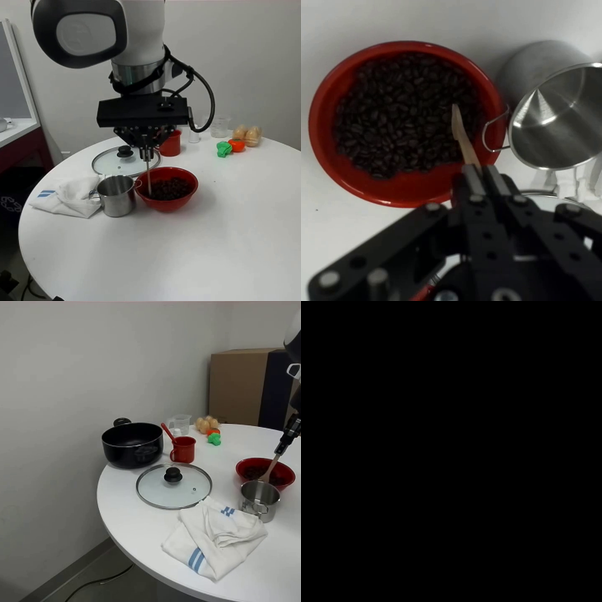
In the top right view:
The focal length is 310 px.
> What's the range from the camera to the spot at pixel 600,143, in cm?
About 26.4 centimeters.
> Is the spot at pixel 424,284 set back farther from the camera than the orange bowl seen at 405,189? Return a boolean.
false
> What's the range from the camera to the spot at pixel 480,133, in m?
Looks like 0.275 meters.
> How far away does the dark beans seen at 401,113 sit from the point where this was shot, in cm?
Approximately 27.2 centimeters.
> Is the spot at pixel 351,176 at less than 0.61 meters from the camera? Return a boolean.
true
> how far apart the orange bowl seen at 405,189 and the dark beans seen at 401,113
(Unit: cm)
About 7.5 centimeters, straight-line.
